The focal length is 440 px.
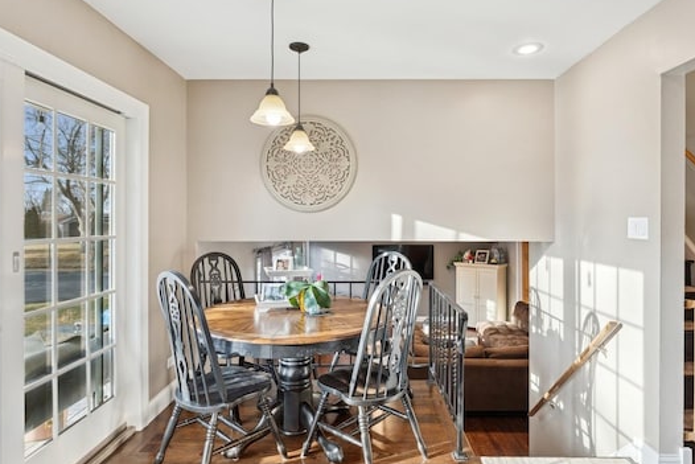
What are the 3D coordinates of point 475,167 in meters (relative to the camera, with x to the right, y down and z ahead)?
(1.03, -0.52, 3.55)

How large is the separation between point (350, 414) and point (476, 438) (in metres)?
2.16

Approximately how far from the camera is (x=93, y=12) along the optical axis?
2.34 metres

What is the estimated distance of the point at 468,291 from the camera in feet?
26.9

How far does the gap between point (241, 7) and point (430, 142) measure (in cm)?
180

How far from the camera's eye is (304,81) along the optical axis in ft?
11.7

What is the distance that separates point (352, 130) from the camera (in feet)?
11.7

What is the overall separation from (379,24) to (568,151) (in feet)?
5.79

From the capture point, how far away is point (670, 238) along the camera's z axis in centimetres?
224

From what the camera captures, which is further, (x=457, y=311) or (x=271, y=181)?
(x=271, y=181)

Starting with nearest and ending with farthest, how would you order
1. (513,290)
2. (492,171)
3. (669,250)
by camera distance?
(669,250) < (492,171) < (513,290)

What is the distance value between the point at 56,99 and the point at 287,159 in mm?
1675

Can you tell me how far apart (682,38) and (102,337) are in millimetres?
3424

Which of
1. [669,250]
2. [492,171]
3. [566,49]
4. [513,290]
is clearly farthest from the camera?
[513,290]

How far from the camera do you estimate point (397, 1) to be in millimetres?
2251

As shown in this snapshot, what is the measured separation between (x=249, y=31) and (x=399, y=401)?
8.40 feet

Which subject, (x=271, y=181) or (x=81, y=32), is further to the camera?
(x=271, y=181)

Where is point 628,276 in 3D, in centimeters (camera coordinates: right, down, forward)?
(163, 26, 254)

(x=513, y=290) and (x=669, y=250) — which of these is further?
(x=513, y=290)

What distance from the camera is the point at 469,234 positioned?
355 cm

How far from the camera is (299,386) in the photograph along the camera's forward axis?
103 inches

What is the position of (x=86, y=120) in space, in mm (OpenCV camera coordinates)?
(-1407, -601, 2422)

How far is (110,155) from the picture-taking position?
2.67 metres
